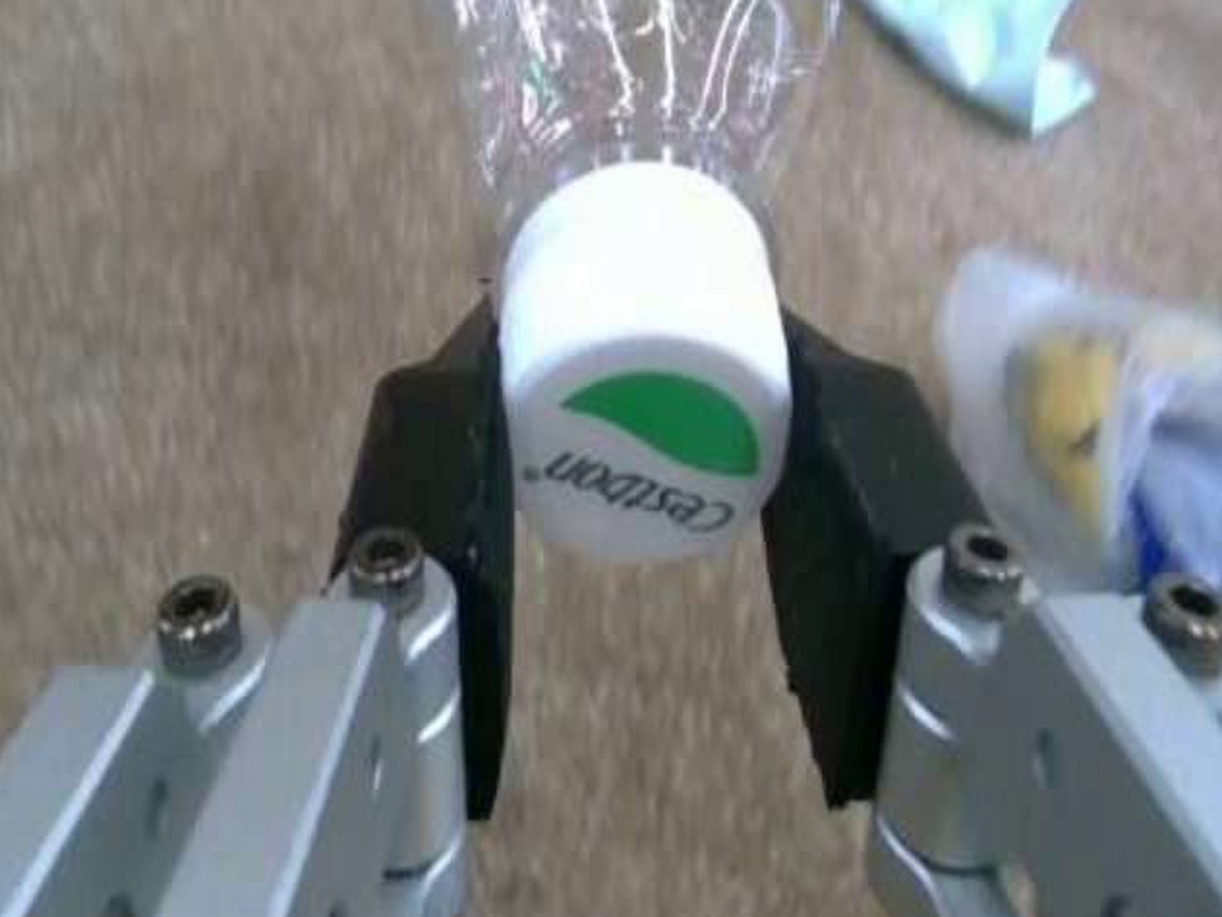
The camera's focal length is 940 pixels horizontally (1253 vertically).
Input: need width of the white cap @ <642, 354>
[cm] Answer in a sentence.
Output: The span of the white cap @ <642, 354> from edge to edge is 3.1 centimetres.
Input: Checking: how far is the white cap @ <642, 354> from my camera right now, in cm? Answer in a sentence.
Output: From the viewpoint of this photo, the white cap @ <642, 354> is 9.9 centimetres away.
